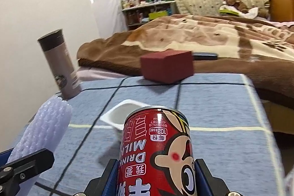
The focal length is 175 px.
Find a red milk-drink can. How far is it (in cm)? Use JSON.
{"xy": [157, 173], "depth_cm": 8.9}
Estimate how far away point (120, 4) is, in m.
1.977
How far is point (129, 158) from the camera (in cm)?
9.8
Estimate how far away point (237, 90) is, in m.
0.343
